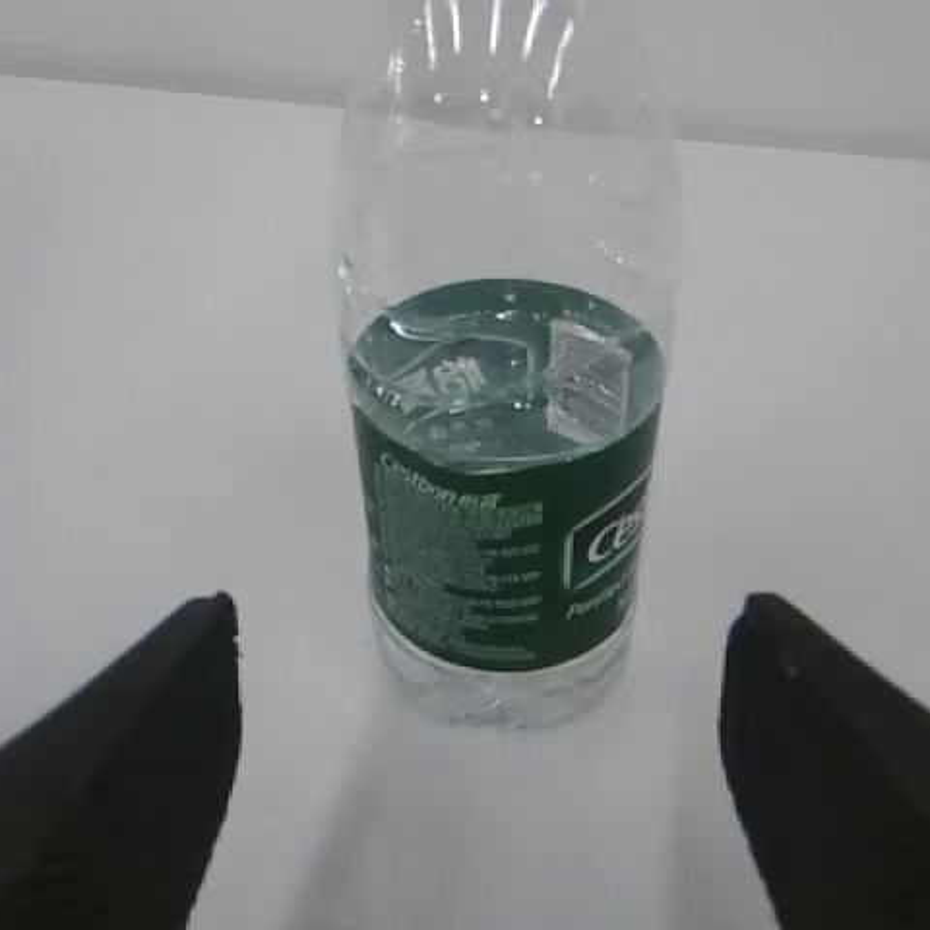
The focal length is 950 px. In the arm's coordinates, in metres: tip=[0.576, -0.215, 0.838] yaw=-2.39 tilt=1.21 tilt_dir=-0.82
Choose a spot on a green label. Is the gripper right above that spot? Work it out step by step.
Green label: pixel (504, 572)
Going straight down, the gripper lands at: (465, 882)
Error right in the image ≈ 0.007 m
Error up in the image ≈ 0.032 m
Image right, in the arm's axes = (cos(yaw), sin(yaw)) = (cos(-2.39), sin(-2.39)) = (-0.731, -0.683)
Image up, in the arm's axes = (-sin(yaw), cos(yaw)) = (0.683, -0.731)
Move = error right * image right + error up * image up = 0.007 * (-0.731, -0.683) + 0.032 * (0.683, -0.731) = (0.017, -0.028) m
Target = tip + move = (0.576, -0.215) + (0.017, -0.028) = (0.593, -0.243) m
Distance to move = sqrt(0.017^2 + (-0.028)^2) = 0.033 m
Lined up (within 0.02 m)? 0.033 >= 0.02, so no
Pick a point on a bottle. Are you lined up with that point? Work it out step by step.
Bottle: pixel (508, 198)
Going straight down, the gripper lands at: (465, 882)
Error right in the image ≈ 0.020 m
Error up in the image ≈ 0.278 m
Image right, in the arm's axes = (cos(yaw), sin(yaw)) = (cos(-2.39), sin(-2.39)) = (-0.731, -0.683)
Image up, in the arm's axes = (-sin(yaw), cos(yaw)) = (0.683, -0.731)
Move = error right * image right + error up * image up = 0.020 * (-0.731, -0.683) + 0.278 * (0.683, -0.731) = (0.175, -0.217) m
Target = tip + move = (0.576, -0.215) + (0.175, -0.217) = (0.751, -0.432) m
Distance to move = sqrt(0.175^2 + (-0.217)^2) = 0.279 m
Lined up (within 0.02 m)? 0.279 >= 0.02, so no
